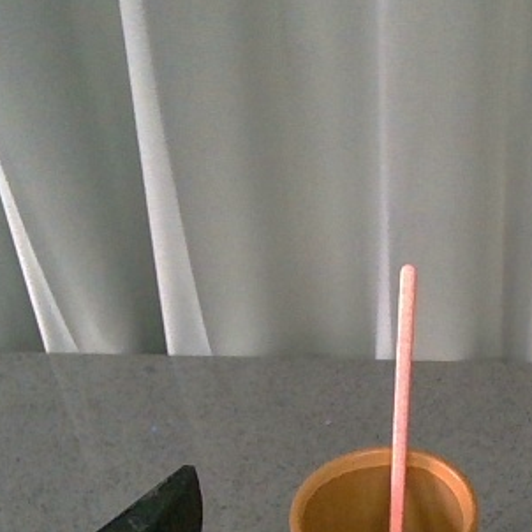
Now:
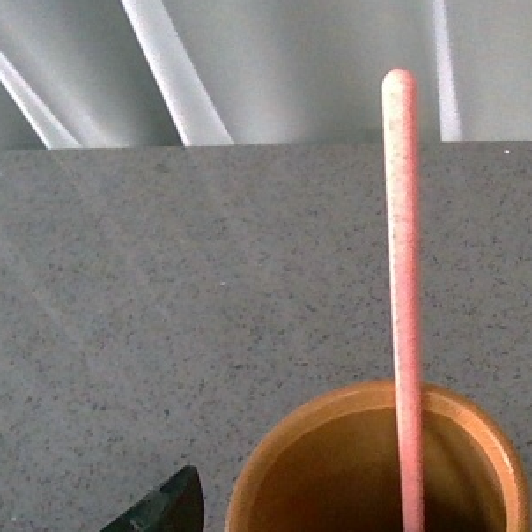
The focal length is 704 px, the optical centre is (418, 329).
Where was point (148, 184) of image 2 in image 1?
[139, 379]
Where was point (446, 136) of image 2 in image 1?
[381, 355]
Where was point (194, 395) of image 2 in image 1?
hidden
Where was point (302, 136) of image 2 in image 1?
[268, 352]
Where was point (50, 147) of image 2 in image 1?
[50, 351]
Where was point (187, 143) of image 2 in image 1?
[172, 353]
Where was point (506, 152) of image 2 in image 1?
[426, 367]
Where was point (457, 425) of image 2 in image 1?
[428, 473]
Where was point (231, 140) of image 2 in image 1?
[210, 351]
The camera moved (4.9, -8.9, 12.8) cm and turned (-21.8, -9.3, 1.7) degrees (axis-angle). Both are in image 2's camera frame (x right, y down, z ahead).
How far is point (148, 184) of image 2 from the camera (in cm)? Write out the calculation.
In image 1: (139, 379)
Lens distortion: small
With the camera's turn undone = (139, 379) rotated by (21.8, 9.3, -1.7) degrees = (254, 114)
Disparity in x = 254 - 148 = 106 px
Pixels from centre = 254 - 418 = -164 px
Depth = (focal length * move right - pixels from centre * move ahead) / disparity = (704 * 4.9 - (-164) * 12.8) / 106 = (3449.6 - (-2099.2)) / 106 = 5548.8 / 106 = 52.3 cm
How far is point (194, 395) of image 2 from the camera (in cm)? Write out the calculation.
In image 1: hidden, so can't triangulate
Depth: about 38.9 cm
